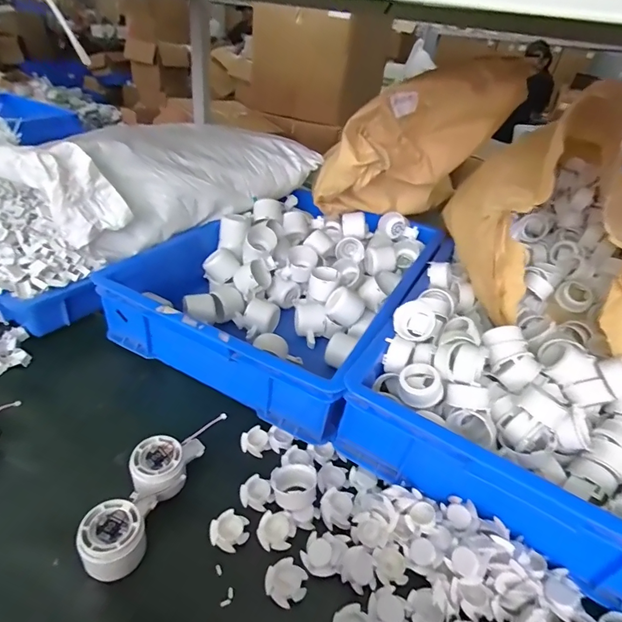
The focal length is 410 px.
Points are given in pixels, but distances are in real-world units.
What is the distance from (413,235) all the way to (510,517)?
1.905ft

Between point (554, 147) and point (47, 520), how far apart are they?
2.706 feet

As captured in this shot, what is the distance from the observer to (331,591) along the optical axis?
40.6cm

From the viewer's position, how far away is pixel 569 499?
0.421 m

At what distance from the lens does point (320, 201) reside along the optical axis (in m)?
0.856

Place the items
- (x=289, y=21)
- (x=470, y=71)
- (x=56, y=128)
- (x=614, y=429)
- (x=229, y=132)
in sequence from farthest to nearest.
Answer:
(x=289, y=21)
(x=56, y=128)
(x=229, y=132)
(x=470, y=71)
(x=614, y=429)

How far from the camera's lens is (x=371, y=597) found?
1.331ft

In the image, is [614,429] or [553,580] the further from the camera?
[614,429]

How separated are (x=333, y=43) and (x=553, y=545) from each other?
70.40 inches

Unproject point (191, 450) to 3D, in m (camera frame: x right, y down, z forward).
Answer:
(-0.147, 0.171, 0.490)

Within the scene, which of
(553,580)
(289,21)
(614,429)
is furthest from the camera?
(289,21)

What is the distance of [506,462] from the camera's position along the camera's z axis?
0.452 metres

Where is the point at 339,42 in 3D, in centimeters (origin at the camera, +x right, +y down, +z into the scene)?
(11.0, -106.6, 163.0)

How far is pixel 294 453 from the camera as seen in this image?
20.81 inches

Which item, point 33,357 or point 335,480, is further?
point 33,357

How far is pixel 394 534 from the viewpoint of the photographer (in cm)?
45.7

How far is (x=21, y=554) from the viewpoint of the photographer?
391 mm

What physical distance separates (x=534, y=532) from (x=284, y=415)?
0.318 m

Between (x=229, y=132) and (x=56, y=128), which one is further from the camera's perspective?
(x=56, y=128)

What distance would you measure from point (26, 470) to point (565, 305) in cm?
82.5

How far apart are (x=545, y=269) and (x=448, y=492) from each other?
43.4cm

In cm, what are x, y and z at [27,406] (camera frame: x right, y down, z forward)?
(-38.5, 13.0, 54.0)

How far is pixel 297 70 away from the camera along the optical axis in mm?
1687
